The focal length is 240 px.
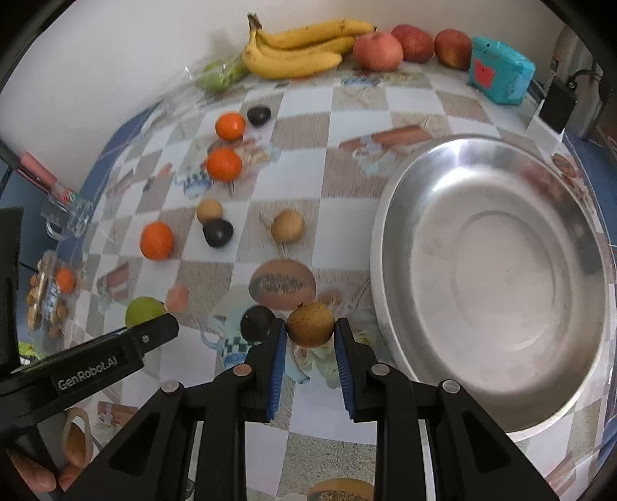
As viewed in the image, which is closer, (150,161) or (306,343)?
(306,343)

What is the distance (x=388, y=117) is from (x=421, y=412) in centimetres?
25.9

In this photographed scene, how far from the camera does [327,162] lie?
20.5 cm

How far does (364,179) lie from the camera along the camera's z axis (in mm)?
190

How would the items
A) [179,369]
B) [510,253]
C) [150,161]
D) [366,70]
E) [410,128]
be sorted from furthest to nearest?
[150,161] > [366,70] > [410,128] > [179,369] > [510,253]

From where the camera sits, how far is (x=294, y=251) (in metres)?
0.183

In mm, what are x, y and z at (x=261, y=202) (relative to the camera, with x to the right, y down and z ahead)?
(-42, -57, 208)

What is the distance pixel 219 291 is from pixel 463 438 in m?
0.189

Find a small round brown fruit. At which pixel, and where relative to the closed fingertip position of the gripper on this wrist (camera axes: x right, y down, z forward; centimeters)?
(311, 324), offset (0.1, -0.7, -1.5)

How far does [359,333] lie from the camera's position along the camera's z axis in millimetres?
152

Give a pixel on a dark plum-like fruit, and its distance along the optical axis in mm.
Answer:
(257,323), 150 mm

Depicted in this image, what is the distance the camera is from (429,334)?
0.449 feet

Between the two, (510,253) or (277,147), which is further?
(277,147)

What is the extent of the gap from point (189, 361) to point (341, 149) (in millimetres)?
238

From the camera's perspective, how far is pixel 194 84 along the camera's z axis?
0.296 meters

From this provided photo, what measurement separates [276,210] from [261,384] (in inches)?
6.09

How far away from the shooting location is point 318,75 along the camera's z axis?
26.7cm

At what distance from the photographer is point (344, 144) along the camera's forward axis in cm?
20.8

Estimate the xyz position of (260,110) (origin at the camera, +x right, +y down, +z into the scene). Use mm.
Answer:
(-55, -182, 231)
